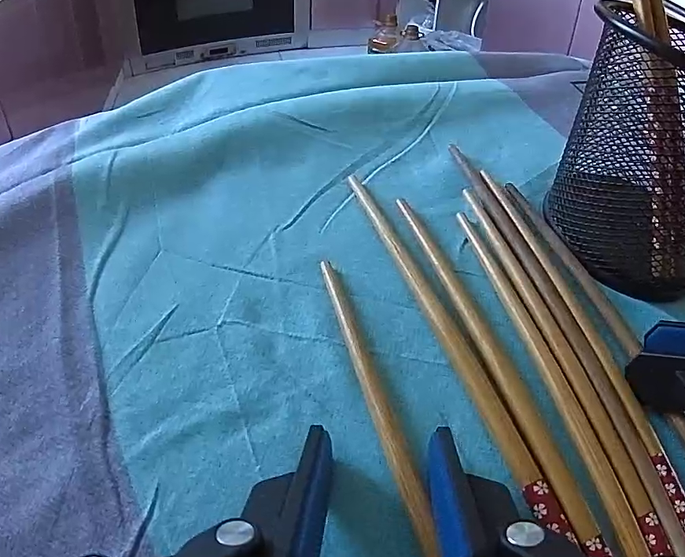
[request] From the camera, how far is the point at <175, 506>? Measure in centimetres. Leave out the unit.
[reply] 10.9
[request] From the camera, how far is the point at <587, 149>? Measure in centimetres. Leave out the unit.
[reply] 15.7
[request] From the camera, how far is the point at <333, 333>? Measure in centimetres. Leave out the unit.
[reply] 14.9
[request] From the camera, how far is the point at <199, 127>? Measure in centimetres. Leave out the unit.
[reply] 22.4
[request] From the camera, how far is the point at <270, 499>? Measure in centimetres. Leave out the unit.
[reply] 9.1
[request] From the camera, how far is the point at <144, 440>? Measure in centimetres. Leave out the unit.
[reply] 12.1
